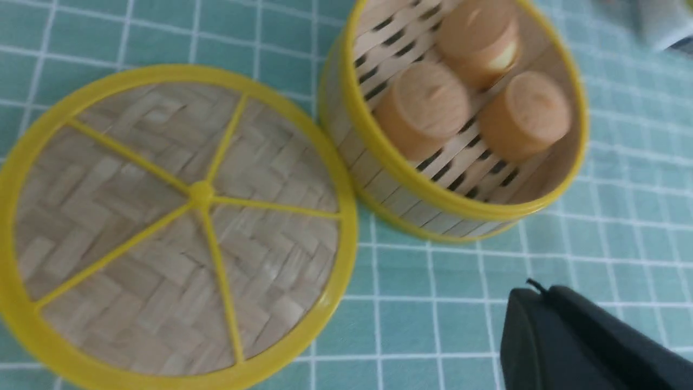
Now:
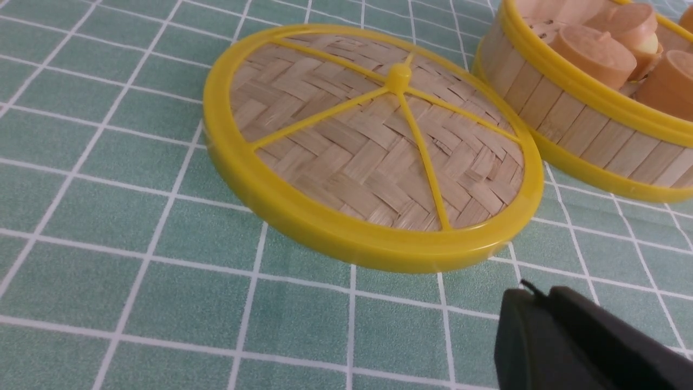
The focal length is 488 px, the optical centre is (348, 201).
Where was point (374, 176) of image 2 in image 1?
[169, 321]
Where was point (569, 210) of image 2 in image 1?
[380, 277]
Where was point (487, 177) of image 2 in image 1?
[291, 288]
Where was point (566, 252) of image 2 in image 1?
[365, 331]
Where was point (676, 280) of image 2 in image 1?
[461, 336]
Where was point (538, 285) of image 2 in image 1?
[331, 377]
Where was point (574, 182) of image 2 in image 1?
[394, 238]
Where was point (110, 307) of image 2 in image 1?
out of view
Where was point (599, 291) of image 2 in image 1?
[386, 368]
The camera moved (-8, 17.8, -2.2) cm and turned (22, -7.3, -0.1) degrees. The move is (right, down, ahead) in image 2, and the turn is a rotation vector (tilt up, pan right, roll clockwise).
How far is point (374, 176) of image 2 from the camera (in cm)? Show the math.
In image 1: (169, 321)
Lens distortion: small
Corrected for the turn = (169, 321) rotated by (-22, 7.3, 0.1) degrees = (210, 542)
Shift in y = 542 - 176 = 366 px
Pixels from centre = 542 - 201 = 341 px
Depth = (focal length × move down - pixels from centre × move ahead) / shift = (488 × 17.8 - 341 × (-2.2)) / 366 = (8686.4 - (-750.2)) / 366 = 9436.6 / 366 = 25.8 cm
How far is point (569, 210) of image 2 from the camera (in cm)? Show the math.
In image 1: (380, 277)
Lens distortion: small
Corrected for the turn = (380, 277) rotated by (-22, 7.3, 0.1) degrees = (454, 497)
Shift in y = 497 - 210 = 287 px
Pixels from centre = 497 - 201 = 296 px
Depth = (focal length × move down - pixels from centre × move ahead) / shift = (488 × 17.8 - 296 × (-2.2)) / 287 = (8686.4 - (-651.2)) / 287 = 9337.6 / 287 = 32.5 cm
